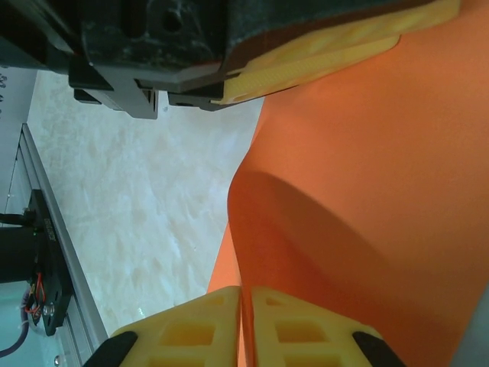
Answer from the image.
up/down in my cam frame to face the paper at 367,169 Go up to aim at the paper at 367,169.
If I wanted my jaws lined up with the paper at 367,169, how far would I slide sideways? Looks like 1.5 inches right.
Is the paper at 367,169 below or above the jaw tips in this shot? The paper at 367,169 appears above the jaw tips in the shot.
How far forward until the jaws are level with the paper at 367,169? 0.8 inches or so.
